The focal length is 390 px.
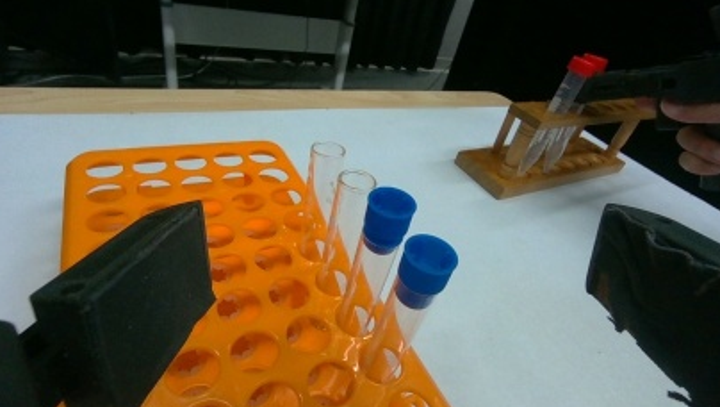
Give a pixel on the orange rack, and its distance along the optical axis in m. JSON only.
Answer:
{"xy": [163, 193], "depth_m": 0.211}

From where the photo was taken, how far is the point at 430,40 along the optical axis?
8.445 ft

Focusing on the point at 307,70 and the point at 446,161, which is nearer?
the point at 446,161

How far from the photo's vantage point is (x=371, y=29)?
2315 millimetres

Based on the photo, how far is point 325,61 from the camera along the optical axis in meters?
2.30

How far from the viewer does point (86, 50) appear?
1412 mm

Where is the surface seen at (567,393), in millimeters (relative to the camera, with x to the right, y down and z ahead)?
(120, 109, 221)

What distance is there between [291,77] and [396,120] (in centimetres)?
175.9

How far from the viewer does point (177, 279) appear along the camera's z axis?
0.07 metres

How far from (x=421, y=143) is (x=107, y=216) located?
1.050ft

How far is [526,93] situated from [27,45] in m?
1.93

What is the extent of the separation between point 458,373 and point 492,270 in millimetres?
98

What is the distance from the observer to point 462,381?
21.3 centimetres

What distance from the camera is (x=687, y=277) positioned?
6.4 centimetres

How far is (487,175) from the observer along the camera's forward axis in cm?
37.9

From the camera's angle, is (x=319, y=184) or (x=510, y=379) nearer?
(x=319, y=184)

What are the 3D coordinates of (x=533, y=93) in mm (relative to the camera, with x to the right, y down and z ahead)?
(570, -360, 1257)

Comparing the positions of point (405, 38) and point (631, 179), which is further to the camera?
point (405, 38)
